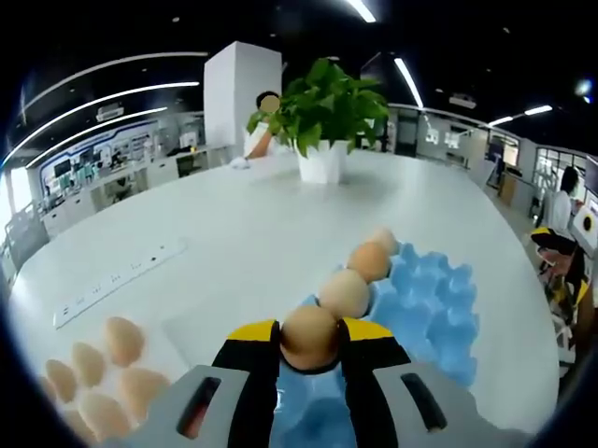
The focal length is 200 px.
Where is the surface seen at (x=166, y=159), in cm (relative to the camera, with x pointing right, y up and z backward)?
(-170.1, 84.9, -188.8)

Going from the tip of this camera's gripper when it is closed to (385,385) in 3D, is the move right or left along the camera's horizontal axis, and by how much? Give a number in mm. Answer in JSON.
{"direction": "right", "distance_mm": 30}

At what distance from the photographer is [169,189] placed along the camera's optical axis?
1.905 ft

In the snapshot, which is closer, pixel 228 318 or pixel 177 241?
pixel 228 318

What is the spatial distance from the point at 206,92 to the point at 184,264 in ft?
12.757

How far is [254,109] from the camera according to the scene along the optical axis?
8.993 feet

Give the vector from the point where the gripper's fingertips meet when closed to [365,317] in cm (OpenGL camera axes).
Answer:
(4.6, -1.4, -0.4)

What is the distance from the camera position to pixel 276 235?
30.7 centimetres

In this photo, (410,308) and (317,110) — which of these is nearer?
(410,308)

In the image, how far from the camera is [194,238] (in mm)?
296

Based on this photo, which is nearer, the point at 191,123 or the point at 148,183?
the point at 148,183

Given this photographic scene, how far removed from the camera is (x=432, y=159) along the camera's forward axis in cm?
509.6

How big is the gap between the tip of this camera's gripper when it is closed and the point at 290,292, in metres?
0.080

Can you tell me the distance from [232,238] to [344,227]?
185 mm

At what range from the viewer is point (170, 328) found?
0.473 feet

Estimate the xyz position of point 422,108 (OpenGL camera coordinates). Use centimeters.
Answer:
(357.3, 364.2, -443.0)

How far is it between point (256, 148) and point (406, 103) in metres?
5.794

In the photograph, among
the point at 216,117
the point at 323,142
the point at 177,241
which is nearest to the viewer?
the point at 177,241

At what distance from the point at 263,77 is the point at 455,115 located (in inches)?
219.80

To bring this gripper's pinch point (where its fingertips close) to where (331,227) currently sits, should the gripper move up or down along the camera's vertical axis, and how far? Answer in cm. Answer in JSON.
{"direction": "up", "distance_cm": 5.2}

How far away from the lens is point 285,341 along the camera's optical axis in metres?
0.098

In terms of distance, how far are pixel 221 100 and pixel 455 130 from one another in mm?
6324

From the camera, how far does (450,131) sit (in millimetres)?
4365

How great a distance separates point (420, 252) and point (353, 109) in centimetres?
37.8

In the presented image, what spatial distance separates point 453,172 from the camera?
39.01 inches

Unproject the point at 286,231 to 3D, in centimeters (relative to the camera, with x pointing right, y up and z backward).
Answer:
(-3.1, -0.4, -31.8)

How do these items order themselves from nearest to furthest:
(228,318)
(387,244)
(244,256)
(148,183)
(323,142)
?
(228,318) → (387,244) → (244,256) → (323,142) → (148,183)
